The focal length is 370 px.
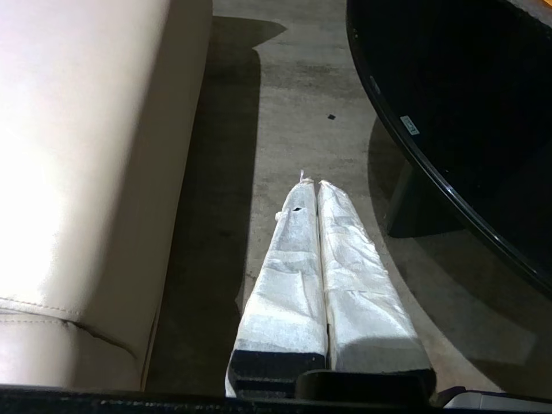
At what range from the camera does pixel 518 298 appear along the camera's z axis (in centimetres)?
74.6

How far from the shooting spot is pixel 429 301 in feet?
2.363

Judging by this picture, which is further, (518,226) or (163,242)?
(163,242)

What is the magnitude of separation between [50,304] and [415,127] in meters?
0.365

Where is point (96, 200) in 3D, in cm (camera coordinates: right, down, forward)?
(-15.9, -0.6, 33.1)

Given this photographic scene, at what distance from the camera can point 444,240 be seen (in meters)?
0.804

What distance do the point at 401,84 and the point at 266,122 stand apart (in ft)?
1.861

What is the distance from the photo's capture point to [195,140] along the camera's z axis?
0.908 metres

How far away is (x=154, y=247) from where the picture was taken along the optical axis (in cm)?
47.7

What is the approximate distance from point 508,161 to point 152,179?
386 millimetres

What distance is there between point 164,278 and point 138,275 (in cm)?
12.8

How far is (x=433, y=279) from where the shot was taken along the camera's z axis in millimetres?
751

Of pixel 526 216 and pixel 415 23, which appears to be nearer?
pixel 526 216

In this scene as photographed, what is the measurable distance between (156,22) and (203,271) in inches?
17.91

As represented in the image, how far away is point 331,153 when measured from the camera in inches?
35.91

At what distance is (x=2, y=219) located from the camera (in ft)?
1.001

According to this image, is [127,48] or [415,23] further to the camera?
[415,23]

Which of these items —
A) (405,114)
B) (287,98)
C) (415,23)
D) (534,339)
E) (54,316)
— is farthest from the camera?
(287,98)

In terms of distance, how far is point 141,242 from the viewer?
1.377 ft

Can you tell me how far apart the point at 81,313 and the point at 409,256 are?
64.7 centimetres

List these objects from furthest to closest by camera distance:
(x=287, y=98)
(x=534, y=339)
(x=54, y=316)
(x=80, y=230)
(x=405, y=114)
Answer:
(x=287, y=98) → (x=534, y=339) → (x=405, y=114) → (x=80, y=230) → (x=54, y=316)

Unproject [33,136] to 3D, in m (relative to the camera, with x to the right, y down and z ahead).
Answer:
(-0.224, -0.065, 0.345)

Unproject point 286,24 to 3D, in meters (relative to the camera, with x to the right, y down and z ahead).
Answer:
(0.033, -0.564, 1.157)
